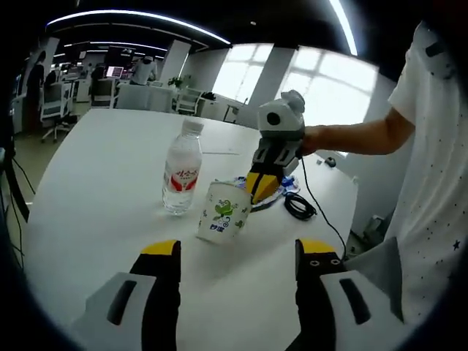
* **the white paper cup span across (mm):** 59
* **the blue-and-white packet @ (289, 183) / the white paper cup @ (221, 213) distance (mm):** 435
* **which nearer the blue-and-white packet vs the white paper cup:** white paper cup
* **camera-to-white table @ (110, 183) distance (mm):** 248
